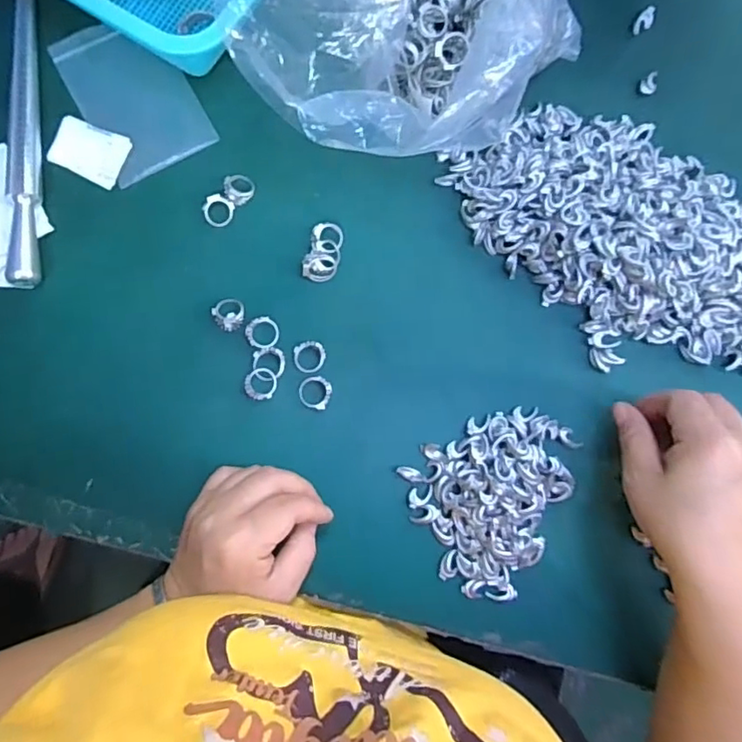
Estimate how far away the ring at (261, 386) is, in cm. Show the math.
Edges: (243, 384), (277, 384)
Real span ≈ 2.3 cm
Span in the image = 277 − 243 = 34 px
Focal length ≈ 570 px
Depth = focal length × real span / span in the image = 570 × 2.3 / 34 = 38.6 cm
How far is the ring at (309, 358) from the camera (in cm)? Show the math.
Edges: (309, 340), (309, 375)
Real span ≈ 2.4 cm
Span in the image = 375 − 340 = 35 px
Depth = focal length × real span / span in the image = 570 × 2.4 / 35 = 39.1 cm
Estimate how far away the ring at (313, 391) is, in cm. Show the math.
Edges: (315, 376), (315, 411)
Real span ≈ 2.4 cm
Span in the image = 411 − 376 = 35 px
Depth = focal length × real span / span in the image = 570 × 2.4 / 35 = 39.1 cm
